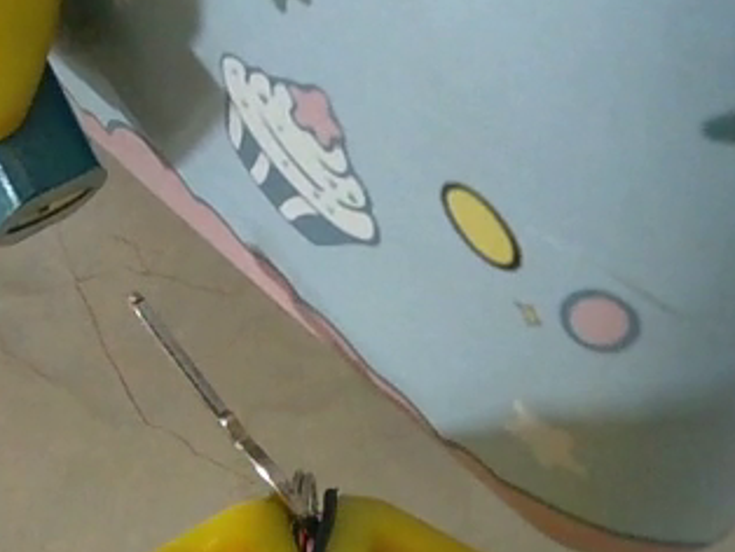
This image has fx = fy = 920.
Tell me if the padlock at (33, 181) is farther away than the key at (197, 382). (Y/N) N
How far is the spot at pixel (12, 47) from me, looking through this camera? 6.9 centimeters
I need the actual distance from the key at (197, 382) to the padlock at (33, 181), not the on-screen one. 7.1 centimeters
